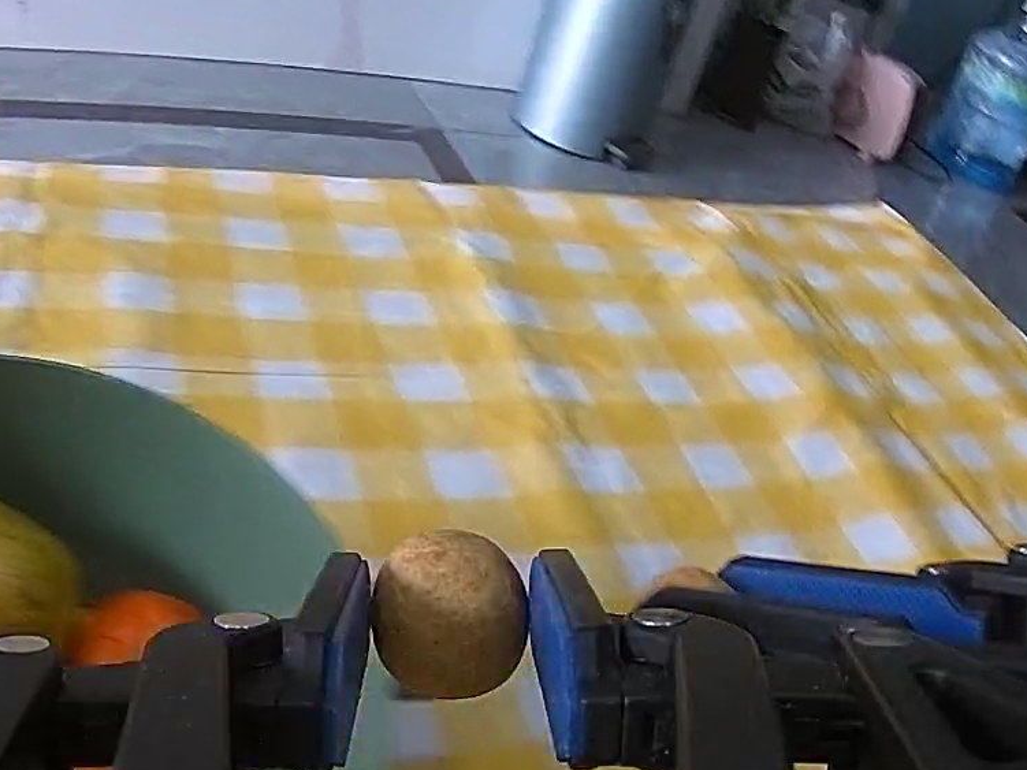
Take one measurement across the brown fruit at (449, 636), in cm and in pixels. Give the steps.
Real size ≈ 2.6 cm
Opposite edges: (449, 529), (449, 700)
Apparent size = 700 - 529 = 171 px
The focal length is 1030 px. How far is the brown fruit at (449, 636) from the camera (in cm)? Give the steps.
Distance = focal length * real size / apparent size = 1030 * 2.6 / 171 = 15.7 cm
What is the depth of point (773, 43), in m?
2.087
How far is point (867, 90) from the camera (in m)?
2.208
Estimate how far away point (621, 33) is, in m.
1.651
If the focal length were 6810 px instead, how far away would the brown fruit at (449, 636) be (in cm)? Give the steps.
Distance = focal length * real size / apparent size = 6810 * 2.6 / 171 = 103.5 cm
